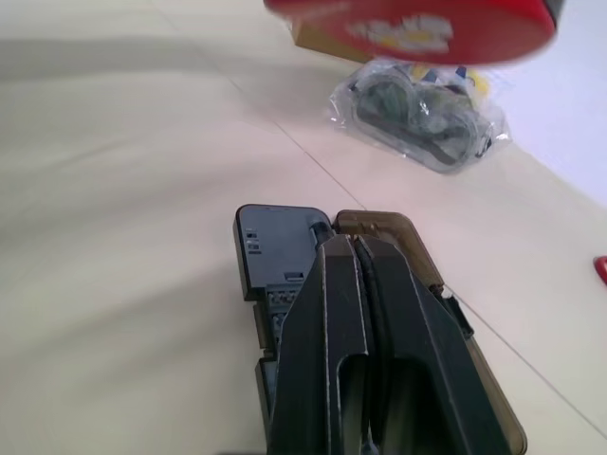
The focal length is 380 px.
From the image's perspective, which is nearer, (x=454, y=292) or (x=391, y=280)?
(x=391, y=280)

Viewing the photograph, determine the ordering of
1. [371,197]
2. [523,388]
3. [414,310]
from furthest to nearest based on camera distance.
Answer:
[371,197]
[523,388]
[414,310]

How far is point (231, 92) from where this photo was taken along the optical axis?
458 mm

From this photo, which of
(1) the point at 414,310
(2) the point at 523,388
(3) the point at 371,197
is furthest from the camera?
(3) the point at 371,197

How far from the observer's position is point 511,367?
30.7 centimetres

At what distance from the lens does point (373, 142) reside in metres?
0.467

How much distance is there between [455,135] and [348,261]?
43.4 centimetres

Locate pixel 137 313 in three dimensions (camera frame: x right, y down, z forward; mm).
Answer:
(-99, 52, 228)

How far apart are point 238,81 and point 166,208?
0.255m

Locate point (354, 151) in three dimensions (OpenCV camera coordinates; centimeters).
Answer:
(6.8, -9.3, 45.8)

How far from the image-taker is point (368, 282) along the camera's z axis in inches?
2.75

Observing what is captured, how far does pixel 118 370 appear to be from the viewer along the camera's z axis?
20.5 centimetres

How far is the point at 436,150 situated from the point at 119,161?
1.138 ft

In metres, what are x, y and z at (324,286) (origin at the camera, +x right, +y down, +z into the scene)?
(0.005, 0.011, 0.067)

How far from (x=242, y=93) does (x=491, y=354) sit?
0.389 meters

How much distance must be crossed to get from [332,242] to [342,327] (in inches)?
1.03

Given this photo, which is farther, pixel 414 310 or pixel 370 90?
pixel 370 90

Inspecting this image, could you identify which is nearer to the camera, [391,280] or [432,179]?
[391,280]

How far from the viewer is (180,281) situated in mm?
251

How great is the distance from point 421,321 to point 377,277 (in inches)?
0.44

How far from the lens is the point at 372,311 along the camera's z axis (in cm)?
6.5

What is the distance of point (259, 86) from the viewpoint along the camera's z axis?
1.614 feet

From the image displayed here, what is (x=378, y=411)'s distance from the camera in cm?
6.2
